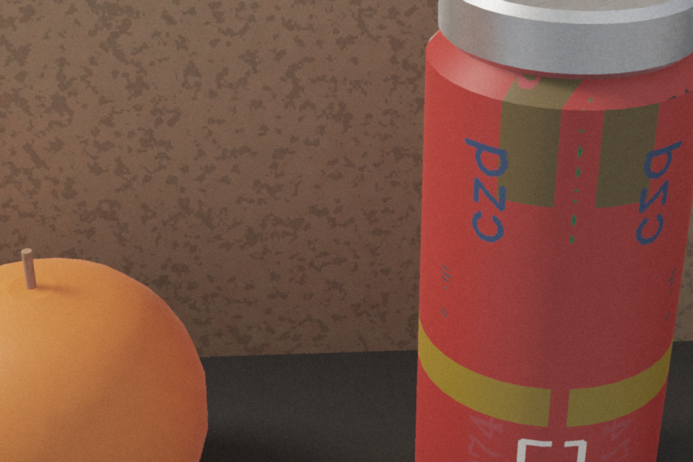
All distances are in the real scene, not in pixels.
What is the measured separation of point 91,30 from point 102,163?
0.042 meters

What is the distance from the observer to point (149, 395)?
31.4cm

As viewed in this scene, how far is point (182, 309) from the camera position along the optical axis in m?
0.419

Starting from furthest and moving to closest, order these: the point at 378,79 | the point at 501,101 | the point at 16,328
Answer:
the point at 378,79 > the point at 16,328 > the point at 501,101

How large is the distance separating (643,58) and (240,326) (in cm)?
19.0

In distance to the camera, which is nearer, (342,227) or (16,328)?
(16,328)

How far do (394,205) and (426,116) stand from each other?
0.100m

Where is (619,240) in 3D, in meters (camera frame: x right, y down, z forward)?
(0.060, 0.002, 0.291)

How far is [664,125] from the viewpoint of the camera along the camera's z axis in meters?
0.281

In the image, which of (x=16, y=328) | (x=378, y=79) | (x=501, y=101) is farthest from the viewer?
(x=378, y=79)

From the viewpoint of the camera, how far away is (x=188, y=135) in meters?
0.390

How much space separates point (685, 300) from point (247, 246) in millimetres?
143

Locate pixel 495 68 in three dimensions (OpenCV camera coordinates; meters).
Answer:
(0.032, -0.035, 0.282)

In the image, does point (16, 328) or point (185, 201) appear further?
point (185, 201)

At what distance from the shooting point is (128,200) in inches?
15.71

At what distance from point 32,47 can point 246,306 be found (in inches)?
4.17

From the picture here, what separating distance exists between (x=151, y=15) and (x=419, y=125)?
0.278 ft

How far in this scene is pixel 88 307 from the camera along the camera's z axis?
1.044 ft

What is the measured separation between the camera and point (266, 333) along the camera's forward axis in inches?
16.74

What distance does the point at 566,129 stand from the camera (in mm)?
277

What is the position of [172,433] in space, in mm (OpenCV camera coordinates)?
(-42, 49, 320)

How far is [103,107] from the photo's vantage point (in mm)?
384

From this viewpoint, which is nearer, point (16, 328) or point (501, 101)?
point (501, 101)
